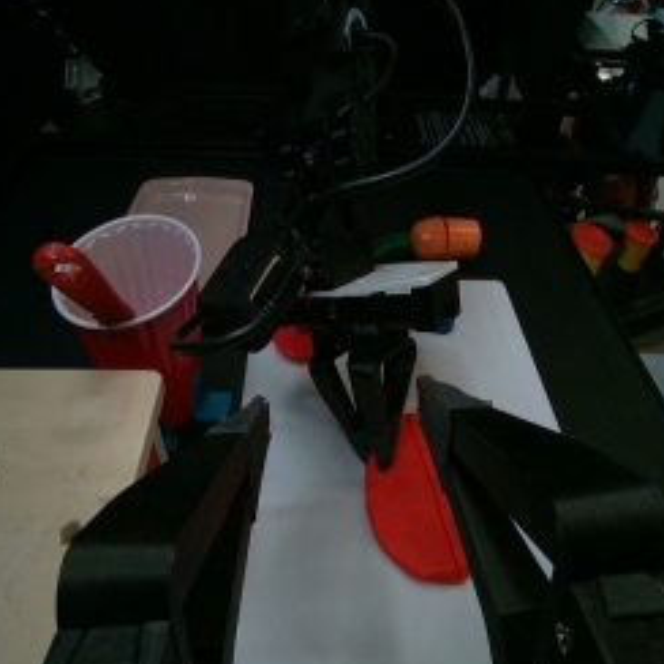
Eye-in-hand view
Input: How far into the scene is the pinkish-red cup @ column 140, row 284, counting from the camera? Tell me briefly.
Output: About 363 mm.
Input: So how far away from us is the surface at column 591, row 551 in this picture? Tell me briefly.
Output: Roughly 70 mm from the viewpoint.
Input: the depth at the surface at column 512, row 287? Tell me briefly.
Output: Looks like 498 mm.
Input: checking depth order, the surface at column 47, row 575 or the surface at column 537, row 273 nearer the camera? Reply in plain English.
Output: The surface at column 47, row 575, by the look of it.
